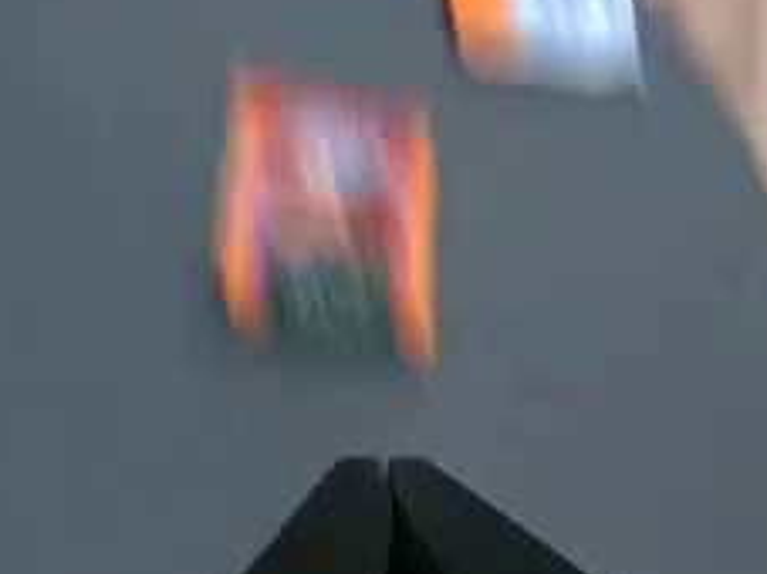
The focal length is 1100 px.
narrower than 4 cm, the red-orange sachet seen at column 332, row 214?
No
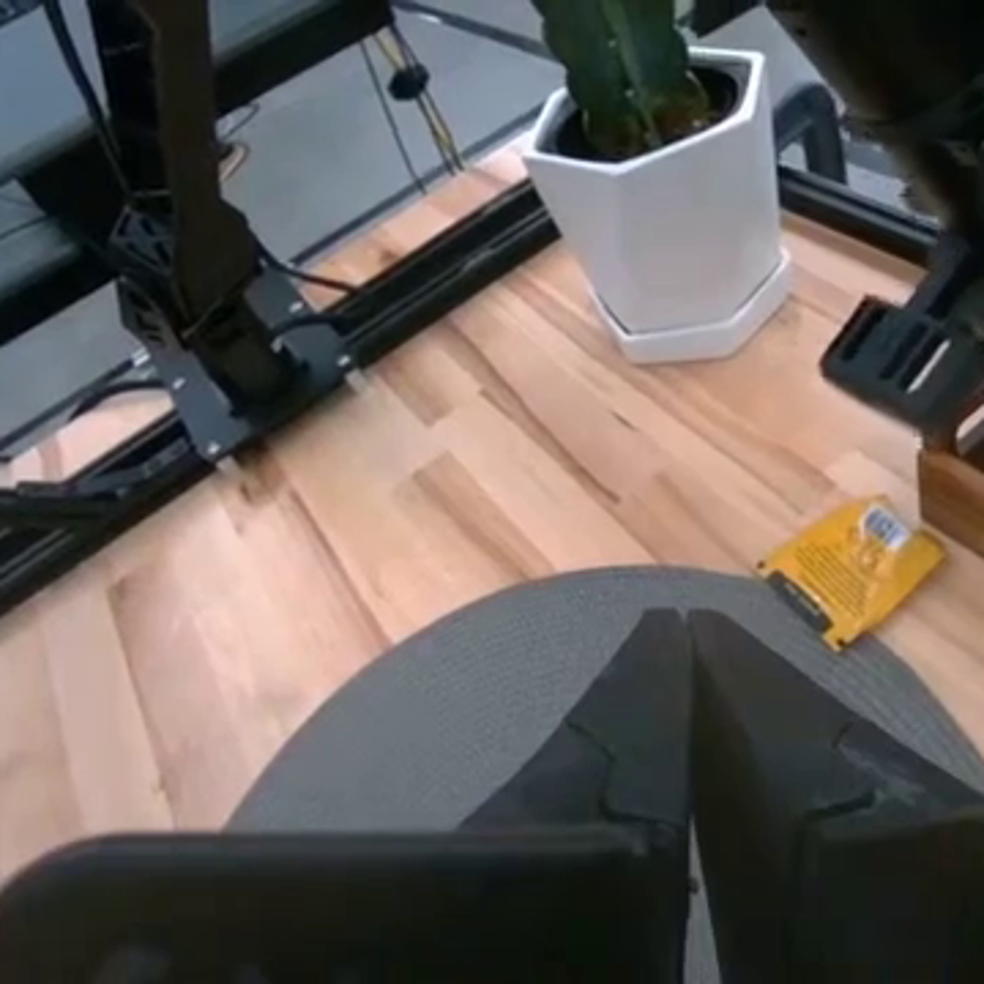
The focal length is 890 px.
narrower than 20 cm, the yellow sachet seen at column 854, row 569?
Yes
